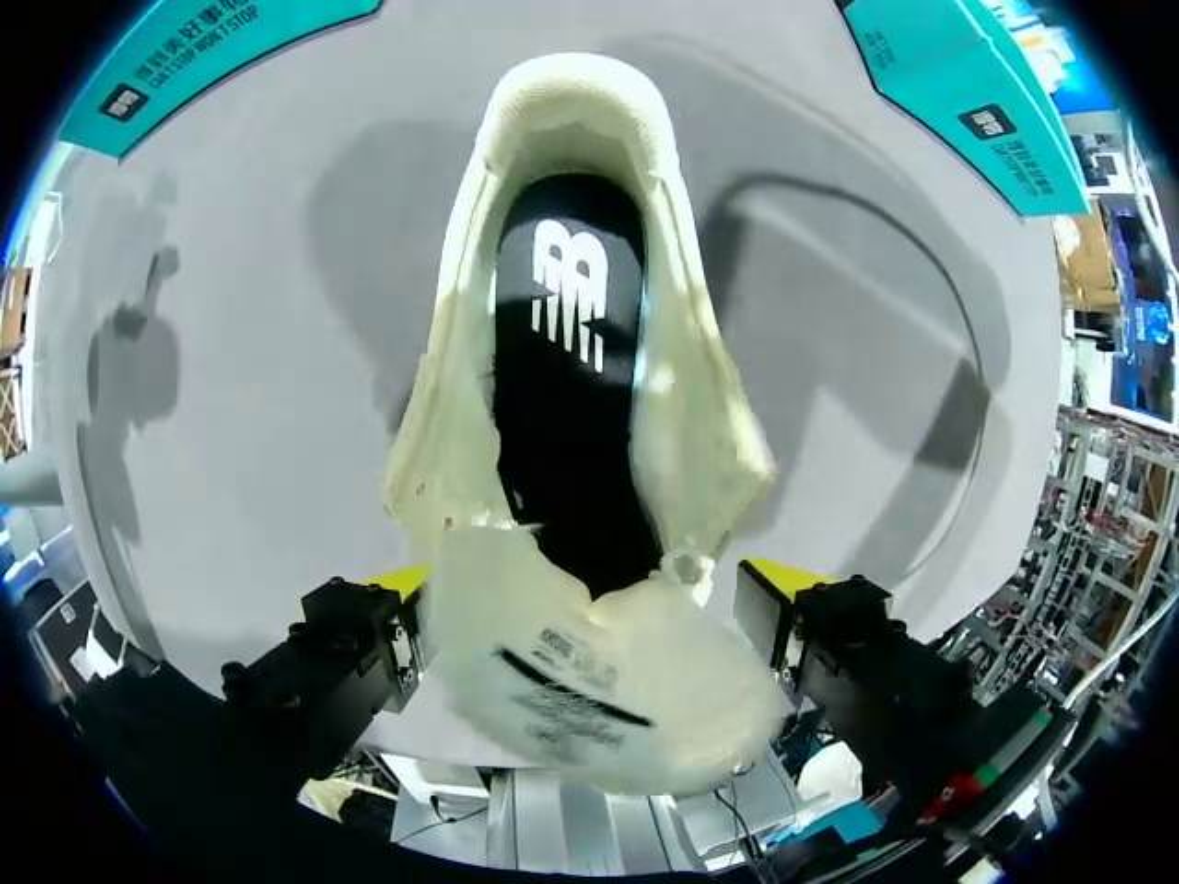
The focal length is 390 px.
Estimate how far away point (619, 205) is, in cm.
13.4
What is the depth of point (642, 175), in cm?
9.6
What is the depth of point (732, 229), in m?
0.188
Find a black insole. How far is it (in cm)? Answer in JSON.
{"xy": [571, 267], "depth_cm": 14.1}
